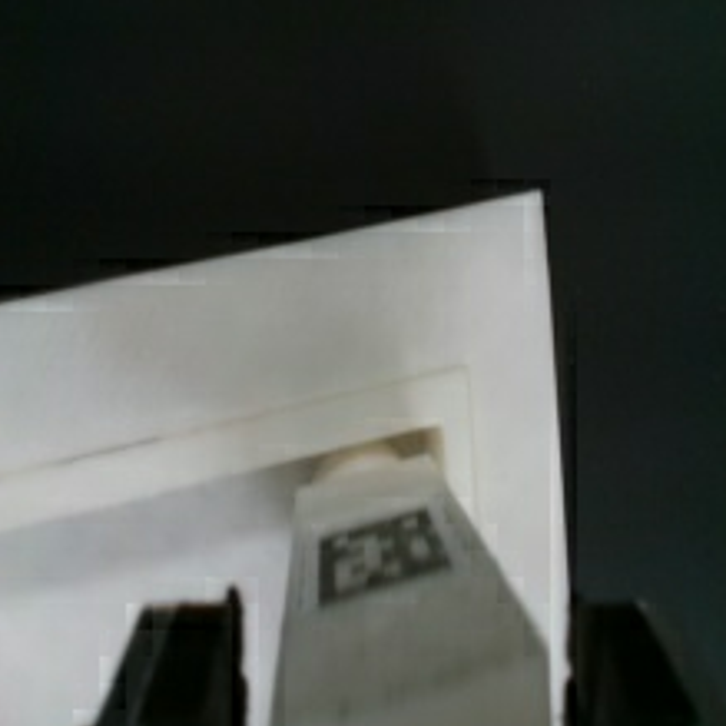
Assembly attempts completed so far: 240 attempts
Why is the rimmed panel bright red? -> It isn't red; it's white.
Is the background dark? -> Yes, it's nearly black.
From where the camera sits, does pixel column 127, row 605 lie nearer than pixel column 280, row 336? Answer yes or no. -> No
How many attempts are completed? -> 240 attempts
Pixel column 223, row 64 — depth? -> Close to 14.0 centimetres.
Is the small white plastic cuboid leg @ column 399, row 565 or the wide white rimmed panel @ column 293, row 359 the nearer one? -> It looks like the small white plastic cuboid leg is nearer.
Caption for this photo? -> Tagged pale block at a white panel's corner
